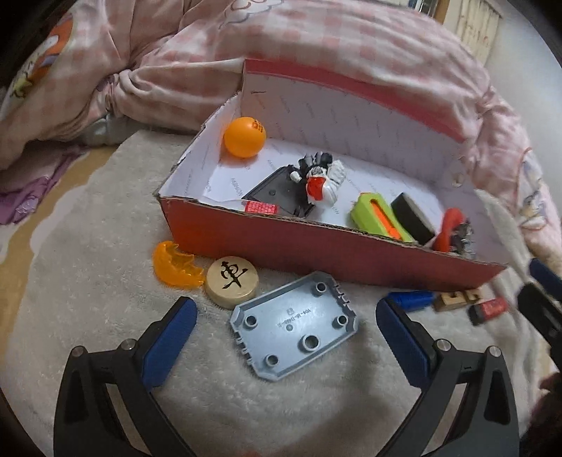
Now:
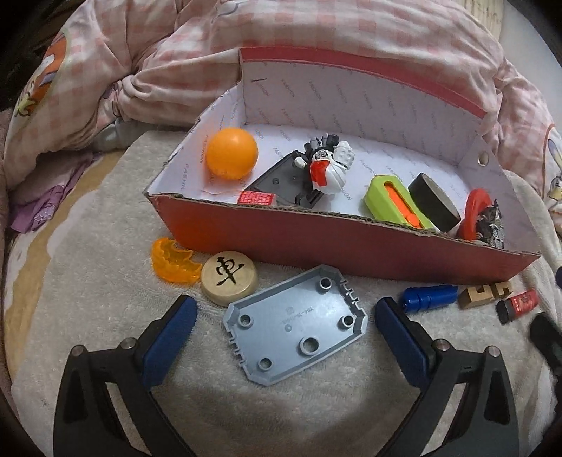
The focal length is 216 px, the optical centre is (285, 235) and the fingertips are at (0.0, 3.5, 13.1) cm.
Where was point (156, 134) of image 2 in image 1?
[149, 135]
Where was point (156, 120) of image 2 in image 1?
[149, 120]
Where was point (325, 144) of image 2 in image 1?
[319, 161]
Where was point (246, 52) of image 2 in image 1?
[250, 63]
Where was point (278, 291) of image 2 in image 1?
[279, 294]
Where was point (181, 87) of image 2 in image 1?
[180, 89]
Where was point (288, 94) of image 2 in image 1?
[283, 109]
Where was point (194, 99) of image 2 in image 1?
[193, 103]
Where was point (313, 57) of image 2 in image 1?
[313, 76]
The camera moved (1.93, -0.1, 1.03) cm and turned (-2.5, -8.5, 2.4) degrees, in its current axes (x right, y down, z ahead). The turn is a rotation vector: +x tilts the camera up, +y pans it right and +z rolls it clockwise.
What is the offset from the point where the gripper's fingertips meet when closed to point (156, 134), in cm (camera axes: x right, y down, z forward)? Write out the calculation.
In image 1: (149, 135)
Lens distortion: too large to triangulate
Estimated depth ≈ 20.8 cm
Right of the camera ≈ -15.8 cm
Down from the camera ≈ -12.3 cm
Offset = (right, down, depth) - fingertips = (-15.8, -12.3, 20.8) - (0.0, 3.5, 13.1) = (-15.8, -15.8, 7.7) cm
Would closing now pinch that exact spot? no
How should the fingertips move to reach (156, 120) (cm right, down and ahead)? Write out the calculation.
In image 1: (149, 120)
Lens distortion: large, but it mostly cancels out here
Without the rotation = (149, 120) rotated by (2.5, 8.5, -2.4) degrees = (183, 122)
Shift in x = 183 - 156 = 27 px
Pixels from centre = 183 - 285 = -102 px
Depth = (focal length × move right - pixels from centre × move ahead) / shift = (216 × 1.93 - (-102) × 1.03) / 27 = (416.88 - (-105.06)) / 27 = 521.94 / 27 = 19.3 cm
Right of the camera ≈ -15.2 cm
Down from the camera ≈ -13.5 cm
Offset = (right, down, depth) - fingertips = (-15.2, -13.5, 19.3) - (0.0, 3.5, 13.1) = (-15.2, -17.0, 6.2) cm
Would closing now pinch that exact spot? no
